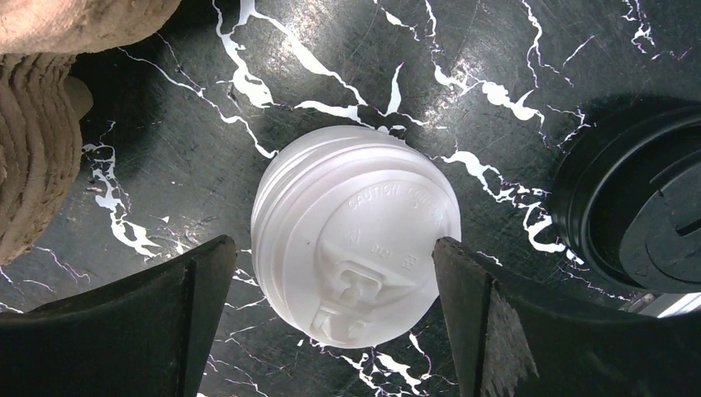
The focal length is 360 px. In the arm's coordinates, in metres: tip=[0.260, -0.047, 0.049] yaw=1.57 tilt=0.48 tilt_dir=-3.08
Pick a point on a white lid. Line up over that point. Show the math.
White lid: at (356, 211)
Going straight down, the gripper lands at: (332, 244)
Offset right in the picture ≈ 0.010 m
Offset up in the picture ≈ 0.019 m
Picture right, in the arm's axes = (cos(yaw), sin(yaw)) = (cos(1.57), sin(1.57)) = (0.001, 1.000)
Picture up, in the arm's axes = (-sin(yaw), cos(yaw)) = (-1.000, 0.001)
Move = offset right × picture right + offset up × picture up = 0.010 × (0.001, 1.000) + 0.019 × (-1.000, 0.001) = (-0.019, 0.010) m
New position = tip + move = (0.260, -0.047) + (-0.019, 0.010) = (0.241, -0.037) m
Length of the move = √((-0.019)² + 0.010²) = 0.021 m
Lined up before moving (within 0.02 m)? 0.021 ≥ 0.02, so no
